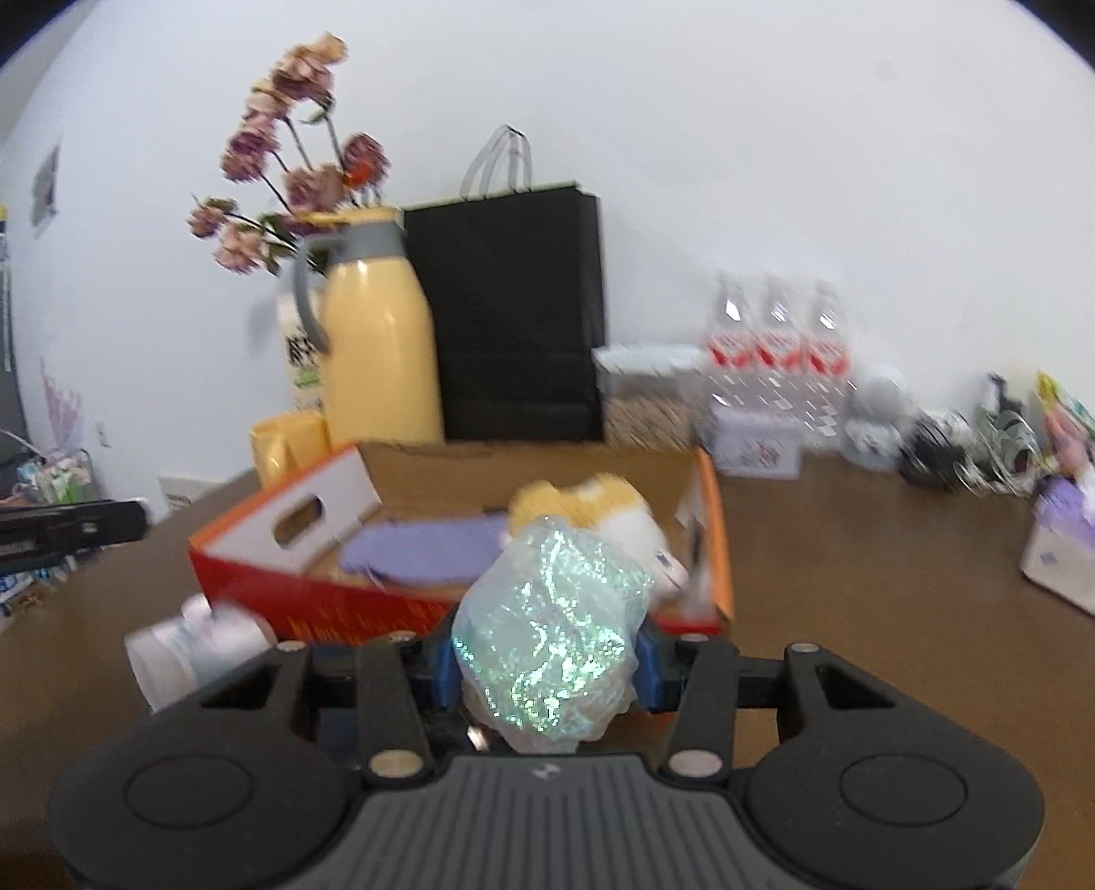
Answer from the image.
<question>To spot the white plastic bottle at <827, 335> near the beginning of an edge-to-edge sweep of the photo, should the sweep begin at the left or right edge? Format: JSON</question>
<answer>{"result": "right"}</answer>
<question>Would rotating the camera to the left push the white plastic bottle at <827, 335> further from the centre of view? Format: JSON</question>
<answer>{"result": "yes"}</answer>
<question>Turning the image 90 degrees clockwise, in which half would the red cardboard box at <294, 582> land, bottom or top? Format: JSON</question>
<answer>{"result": "top"}</answer>
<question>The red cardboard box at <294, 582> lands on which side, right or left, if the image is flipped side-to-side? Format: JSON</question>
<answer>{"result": "right"}</answer>
